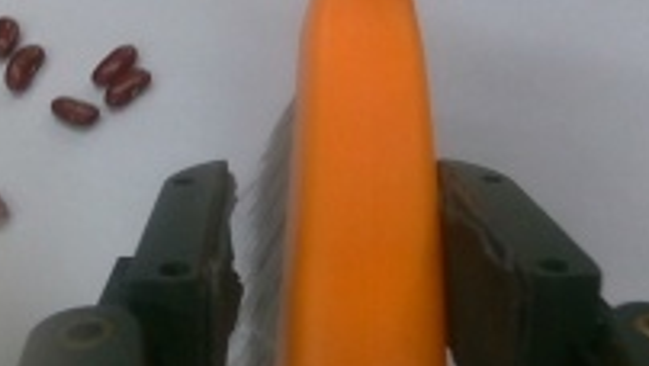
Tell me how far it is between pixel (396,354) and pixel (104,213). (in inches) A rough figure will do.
Going straight from pixel (396,354) to pixel (104,213) covers 5 in.
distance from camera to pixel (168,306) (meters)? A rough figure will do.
Looking through the camera, pixel (168,306) is about 0.07 m away.
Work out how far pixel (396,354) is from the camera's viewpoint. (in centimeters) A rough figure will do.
The depth of pixel (396,354) is 8 cm.
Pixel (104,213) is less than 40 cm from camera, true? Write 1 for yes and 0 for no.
1
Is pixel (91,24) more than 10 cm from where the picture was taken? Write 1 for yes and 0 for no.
1
